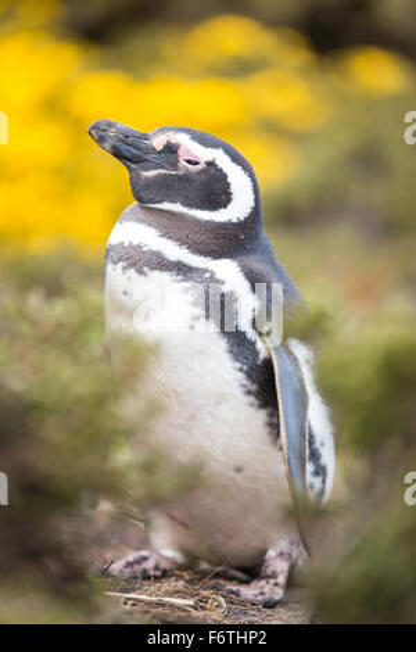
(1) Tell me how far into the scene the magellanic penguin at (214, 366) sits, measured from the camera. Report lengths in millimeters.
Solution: 1269 millimeters
